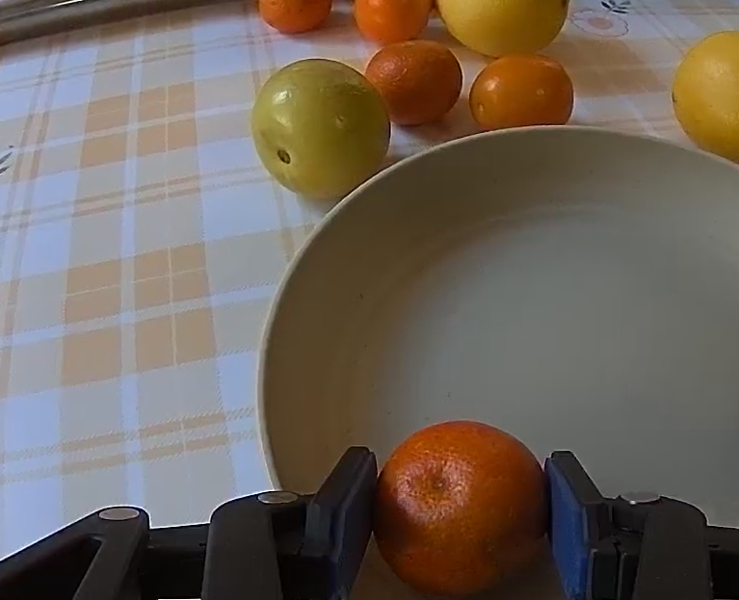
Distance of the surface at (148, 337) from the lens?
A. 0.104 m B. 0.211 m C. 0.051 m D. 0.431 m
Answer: B.
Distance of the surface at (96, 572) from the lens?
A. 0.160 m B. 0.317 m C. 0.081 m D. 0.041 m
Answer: C.
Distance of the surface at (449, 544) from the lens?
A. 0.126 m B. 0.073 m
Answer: A.
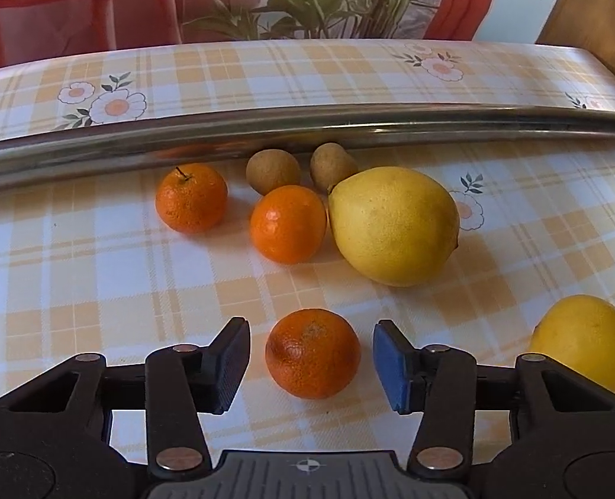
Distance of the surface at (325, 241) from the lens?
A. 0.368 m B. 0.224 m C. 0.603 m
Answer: B.
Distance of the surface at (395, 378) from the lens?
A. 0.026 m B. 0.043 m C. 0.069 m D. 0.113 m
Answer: D.
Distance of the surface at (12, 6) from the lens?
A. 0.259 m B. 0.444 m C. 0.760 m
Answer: B.
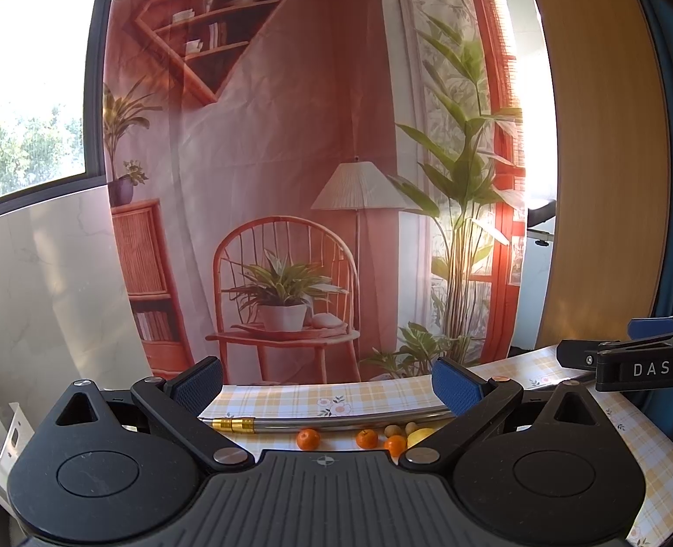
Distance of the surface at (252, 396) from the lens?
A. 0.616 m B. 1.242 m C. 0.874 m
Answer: A.
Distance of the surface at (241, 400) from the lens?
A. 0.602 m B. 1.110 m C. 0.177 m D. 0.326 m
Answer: A.
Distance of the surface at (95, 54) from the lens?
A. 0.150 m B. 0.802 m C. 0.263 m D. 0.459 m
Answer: B.
